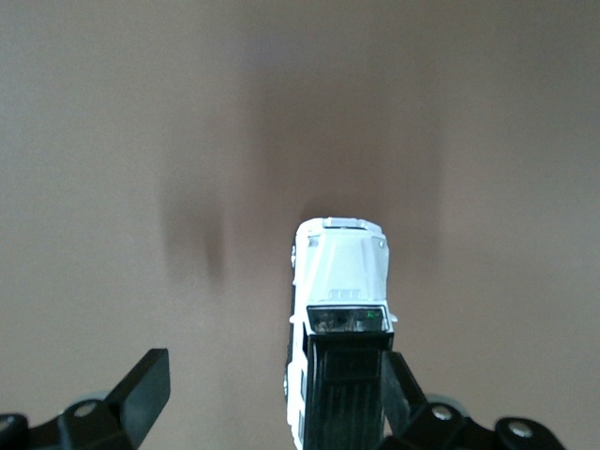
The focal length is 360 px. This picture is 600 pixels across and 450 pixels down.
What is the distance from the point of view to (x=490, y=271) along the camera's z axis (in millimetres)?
233

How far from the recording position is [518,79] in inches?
8.36

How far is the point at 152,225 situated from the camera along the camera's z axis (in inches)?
8.08

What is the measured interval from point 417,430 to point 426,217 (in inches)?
5.76

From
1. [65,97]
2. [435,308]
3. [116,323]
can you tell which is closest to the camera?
[65,97]

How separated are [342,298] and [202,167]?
105mm

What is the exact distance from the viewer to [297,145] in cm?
20.6

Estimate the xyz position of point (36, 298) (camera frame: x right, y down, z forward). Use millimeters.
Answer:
(-152, 41, 206)

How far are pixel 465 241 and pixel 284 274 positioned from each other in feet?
0.378

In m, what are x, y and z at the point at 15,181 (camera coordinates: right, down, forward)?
(-0.154, -0.024, 0.193)

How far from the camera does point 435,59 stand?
0.674 ft

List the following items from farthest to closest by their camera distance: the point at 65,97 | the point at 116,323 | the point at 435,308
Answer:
the point at 435,308 → the point at 116,323 → the point at 65,97

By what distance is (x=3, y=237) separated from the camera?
0.198 meters

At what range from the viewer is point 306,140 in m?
0.206

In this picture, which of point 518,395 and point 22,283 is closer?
point 22,283

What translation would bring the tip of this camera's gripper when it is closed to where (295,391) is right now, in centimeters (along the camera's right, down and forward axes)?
(0.7, 3.1, 3.5)

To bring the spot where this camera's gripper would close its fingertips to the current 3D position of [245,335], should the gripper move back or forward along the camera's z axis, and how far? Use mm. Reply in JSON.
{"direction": "forward", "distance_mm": 59}

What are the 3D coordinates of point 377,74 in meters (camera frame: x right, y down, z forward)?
(0.042, -0.086, 0.203)

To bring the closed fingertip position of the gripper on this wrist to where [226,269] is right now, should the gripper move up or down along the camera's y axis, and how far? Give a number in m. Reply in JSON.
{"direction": "up", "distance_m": 0.034}

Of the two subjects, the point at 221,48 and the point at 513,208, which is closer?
the point at 221,48

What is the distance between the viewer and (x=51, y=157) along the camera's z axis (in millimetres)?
193

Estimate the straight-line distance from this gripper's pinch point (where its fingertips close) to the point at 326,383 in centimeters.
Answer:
3.0

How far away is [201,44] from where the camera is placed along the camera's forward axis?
191 mm

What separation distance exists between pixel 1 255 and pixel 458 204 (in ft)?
0.873

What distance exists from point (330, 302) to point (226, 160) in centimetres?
9.6

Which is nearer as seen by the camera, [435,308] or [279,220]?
[279,220]

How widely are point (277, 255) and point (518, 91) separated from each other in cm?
17.4
